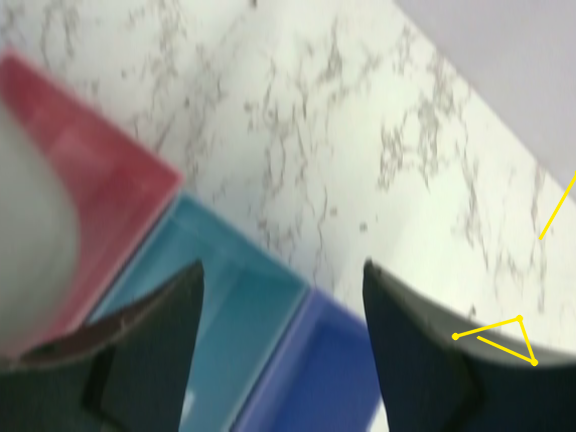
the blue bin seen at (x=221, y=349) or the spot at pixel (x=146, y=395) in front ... The spot at pixel (x=146, y=395)
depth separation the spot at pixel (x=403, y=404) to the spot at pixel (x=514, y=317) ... 28.7 centimetres
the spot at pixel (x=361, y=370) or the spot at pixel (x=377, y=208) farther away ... The spot at pixel (x=377, y=208)
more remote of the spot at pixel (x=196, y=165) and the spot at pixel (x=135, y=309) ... The spot at pixel (x=196, y=165)
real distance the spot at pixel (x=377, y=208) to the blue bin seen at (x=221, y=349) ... 15.4 centimetres
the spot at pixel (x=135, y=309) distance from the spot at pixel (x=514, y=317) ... 38.5 centimetres
